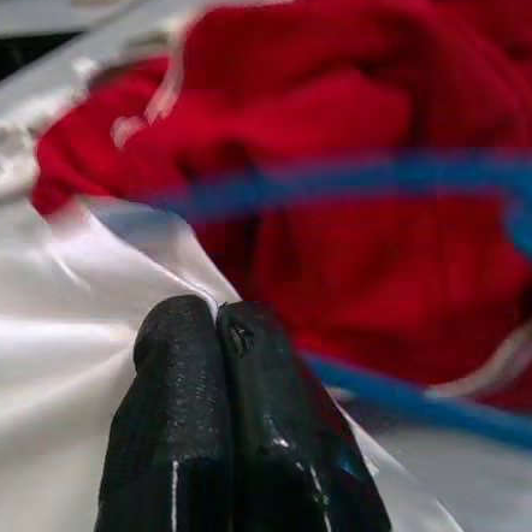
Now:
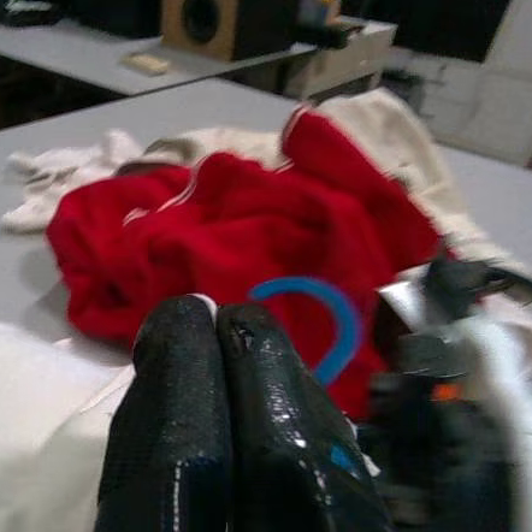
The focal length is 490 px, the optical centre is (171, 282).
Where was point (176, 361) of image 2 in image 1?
on the gripper
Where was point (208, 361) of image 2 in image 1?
on the gripper
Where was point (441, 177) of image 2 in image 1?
out of view
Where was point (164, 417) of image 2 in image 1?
on the gripper
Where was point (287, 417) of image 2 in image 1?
on the gripper
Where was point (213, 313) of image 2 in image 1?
on the gripper
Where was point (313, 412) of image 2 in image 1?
on the gripper
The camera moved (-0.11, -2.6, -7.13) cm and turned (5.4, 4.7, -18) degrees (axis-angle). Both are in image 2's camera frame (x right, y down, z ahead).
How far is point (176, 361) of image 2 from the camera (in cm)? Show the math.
Same point in image 1: it moves with the camera, so can't triangulate
Depth ≈ 6.9 cm
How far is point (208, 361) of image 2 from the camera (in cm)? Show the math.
Same point in image 1: it moves with the camera, so can't triangulate
Depth ≈ 7.0 cm
